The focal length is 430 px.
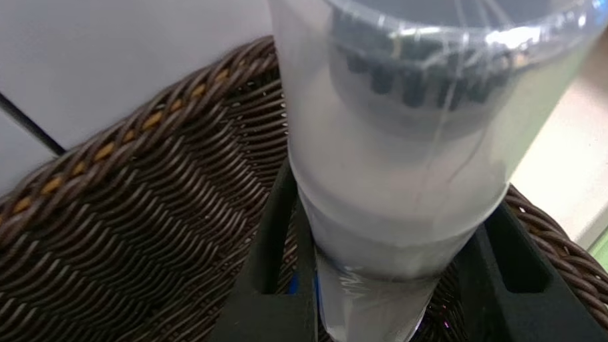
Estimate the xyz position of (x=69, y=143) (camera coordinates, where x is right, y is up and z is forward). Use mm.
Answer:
(-84, 10, 164)

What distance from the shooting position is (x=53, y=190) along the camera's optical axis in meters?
0.160

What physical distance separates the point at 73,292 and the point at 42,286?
1.5 cm

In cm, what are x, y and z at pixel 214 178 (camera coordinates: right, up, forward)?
(-4.2, -0.4, 21.4)

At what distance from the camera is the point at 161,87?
0.174m

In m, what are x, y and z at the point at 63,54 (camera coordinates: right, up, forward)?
(-0.074, 0.036, 0.142)

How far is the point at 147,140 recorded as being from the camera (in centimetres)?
17.0

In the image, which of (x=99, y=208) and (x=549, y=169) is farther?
(x=549, y=169)

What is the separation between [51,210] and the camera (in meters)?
0.160

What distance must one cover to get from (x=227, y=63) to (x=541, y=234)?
0.138 m

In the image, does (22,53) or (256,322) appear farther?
(22,53)

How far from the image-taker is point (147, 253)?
211mm

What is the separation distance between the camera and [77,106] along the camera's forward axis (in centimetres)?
15.7

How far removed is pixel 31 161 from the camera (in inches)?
6.30

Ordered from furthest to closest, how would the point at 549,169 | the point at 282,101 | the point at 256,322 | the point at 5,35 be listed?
1. the point at 549,169
2. the point at 282,101
3. the point at 5,35
4. the point at 256,322

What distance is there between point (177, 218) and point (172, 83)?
6.8 centimetres

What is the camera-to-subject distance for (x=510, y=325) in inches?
2.69

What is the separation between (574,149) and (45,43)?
11.59 inches

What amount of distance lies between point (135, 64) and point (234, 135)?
0.056 meters

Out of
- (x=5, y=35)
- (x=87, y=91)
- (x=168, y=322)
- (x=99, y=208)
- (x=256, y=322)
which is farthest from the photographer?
(x=168, y=322)

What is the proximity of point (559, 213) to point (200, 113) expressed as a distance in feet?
0.720

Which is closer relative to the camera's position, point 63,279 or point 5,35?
point 5,35

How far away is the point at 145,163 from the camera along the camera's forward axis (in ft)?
0.579
